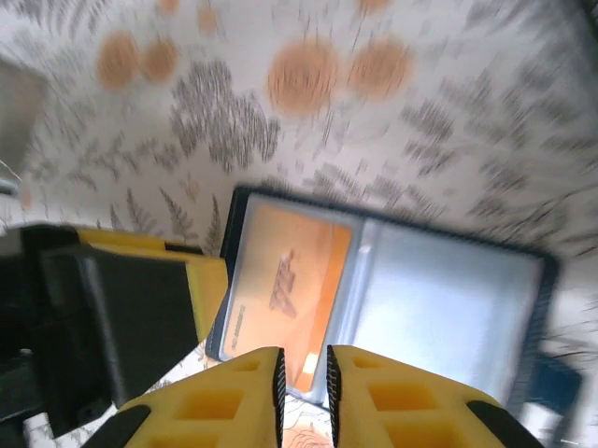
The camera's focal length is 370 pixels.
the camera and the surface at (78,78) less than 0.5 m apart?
yes
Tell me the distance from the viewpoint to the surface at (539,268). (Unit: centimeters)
14.9 cm
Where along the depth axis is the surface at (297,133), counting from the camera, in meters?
0.196 m
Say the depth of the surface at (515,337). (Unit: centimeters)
15.3 cm
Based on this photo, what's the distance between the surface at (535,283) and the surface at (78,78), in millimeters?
321 mm
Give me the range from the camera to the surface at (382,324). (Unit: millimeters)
167 mm
